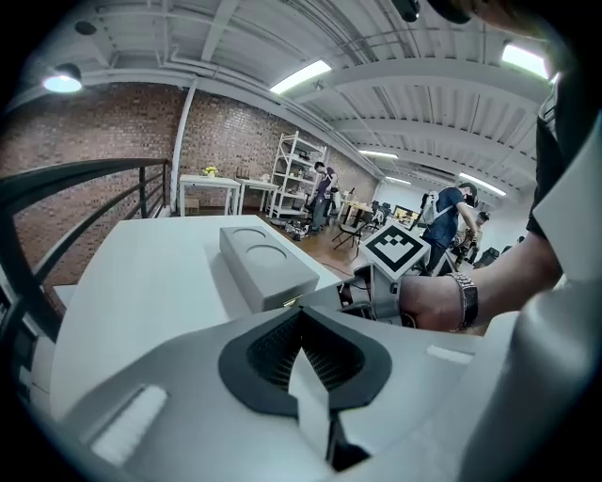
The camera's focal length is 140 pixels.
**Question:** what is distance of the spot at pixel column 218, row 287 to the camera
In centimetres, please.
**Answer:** Looks like 23.3 centimetres.

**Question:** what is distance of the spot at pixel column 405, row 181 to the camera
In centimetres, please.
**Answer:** Looks like 417.2 centimetres.

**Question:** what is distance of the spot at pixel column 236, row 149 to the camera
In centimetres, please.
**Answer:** Looks like 239.0 centimetres.

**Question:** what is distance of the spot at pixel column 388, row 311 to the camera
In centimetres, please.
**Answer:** Looks like 12.3 centimetres.

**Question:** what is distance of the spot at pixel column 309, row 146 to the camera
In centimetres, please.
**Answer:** Looks like 275.7 centimetres.

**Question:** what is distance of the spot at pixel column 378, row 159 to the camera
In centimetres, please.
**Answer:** Looks like 434.0 centimetres.

